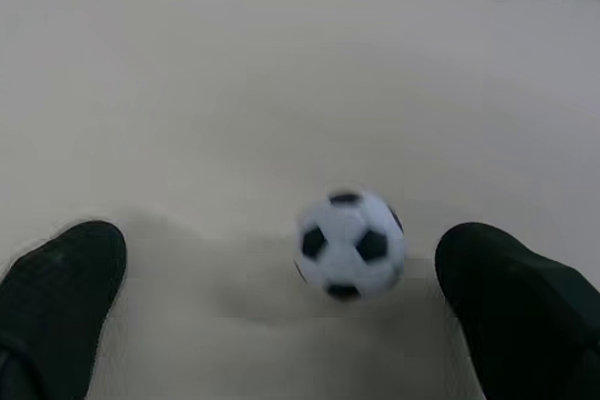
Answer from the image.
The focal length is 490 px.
1. In this image, is the soccer ball at pixel (351, 238) narrower than 3.4 centimeters?
yes
2. From this vantage point, how far off is the soccer ball at pixel (351, 238) in cm?
8.9 centimeters
